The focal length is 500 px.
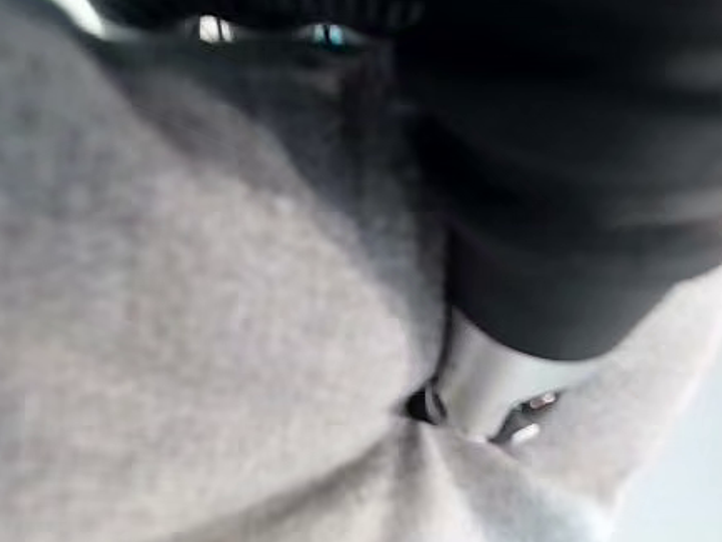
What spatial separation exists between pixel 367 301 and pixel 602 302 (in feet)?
0.104

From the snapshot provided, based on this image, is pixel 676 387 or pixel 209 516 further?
pixel 676 387

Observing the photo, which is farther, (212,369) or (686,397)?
(686,397)

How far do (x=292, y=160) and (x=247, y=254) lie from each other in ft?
0.044

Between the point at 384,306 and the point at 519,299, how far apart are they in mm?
19

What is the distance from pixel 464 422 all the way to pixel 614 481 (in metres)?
0.036

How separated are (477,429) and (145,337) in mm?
60

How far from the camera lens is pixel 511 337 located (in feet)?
0.246

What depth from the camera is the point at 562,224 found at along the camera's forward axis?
0.199 feet

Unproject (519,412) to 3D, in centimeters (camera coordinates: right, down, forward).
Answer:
(2.8, 2.5, 8.7)

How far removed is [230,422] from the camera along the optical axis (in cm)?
6.5

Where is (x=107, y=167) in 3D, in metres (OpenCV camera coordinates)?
(-0.029, -0.012, 0.058)

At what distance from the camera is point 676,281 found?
6.6cm

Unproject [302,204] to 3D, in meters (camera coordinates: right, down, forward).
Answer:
(-0.008, -0.009, 0.067)

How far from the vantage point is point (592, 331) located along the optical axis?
0.235 ft

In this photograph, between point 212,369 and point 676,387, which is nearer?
point 212,369

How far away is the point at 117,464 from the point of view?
58mm

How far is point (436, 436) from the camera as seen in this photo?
8.6 centimetres

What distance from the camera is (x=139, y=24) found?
0.235 feet

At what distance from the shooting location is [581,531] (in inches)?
3.70
